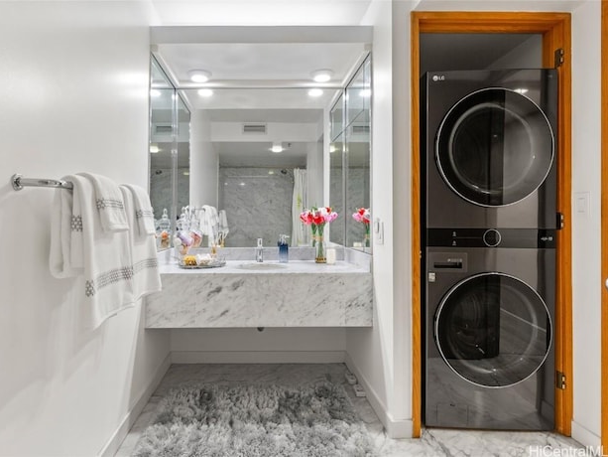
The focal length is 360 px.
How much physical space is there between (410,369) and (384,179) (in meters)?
0.98

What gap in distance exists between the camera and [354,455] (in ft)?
5.37

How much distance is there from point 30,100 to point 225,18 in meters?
1.70

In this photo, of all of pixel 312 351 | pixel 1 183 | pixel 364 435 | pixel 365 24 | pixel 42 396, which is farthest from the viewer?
pixel 312 351

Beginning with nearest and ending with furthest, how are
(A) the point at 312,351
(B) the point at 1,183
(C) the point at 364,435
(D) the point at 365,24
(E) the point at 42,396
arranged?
(B) the point at 1,183
(E) the point at 42,396
(C) the point at 364,435
(D) the point at 365,24
(A) the point at 312,351

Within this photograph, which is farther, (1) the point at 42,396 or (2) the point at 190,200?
(2) the point at 190,200

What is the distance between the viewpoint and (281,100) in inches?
109

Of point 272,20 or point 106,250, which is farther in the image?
point 272,20

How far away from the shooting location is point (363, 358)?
2308 mm

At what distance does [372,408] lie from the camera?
2.07 meters

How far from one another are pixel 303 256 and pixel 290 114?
110 cm

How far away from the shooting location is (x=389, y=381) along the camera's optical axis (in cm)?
183

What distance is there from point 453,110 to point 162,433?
219 cm

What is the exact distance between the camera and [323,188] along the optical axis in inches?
110

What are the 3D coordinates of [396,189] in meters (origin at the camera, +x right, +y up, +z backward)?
(0.46, 0.20, -1.79)

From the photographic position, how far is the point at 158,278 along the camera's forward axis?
5.42 ft

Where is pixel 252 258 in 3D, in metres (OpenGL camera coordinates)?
(-0.40, -0.23, -2.75)

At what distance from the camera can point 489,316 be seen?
1876 mm

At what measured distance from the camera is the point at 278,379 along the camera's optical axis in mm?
2455

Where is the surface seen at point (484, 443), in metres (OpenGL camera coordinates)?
(0.88, -1.05, -1.76)

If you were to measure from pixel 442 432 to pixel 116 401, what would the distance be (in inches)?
63.7

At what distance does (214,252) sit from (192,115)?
3.50 ft

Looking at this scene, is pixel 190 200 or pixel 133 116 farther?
pixel 190 200
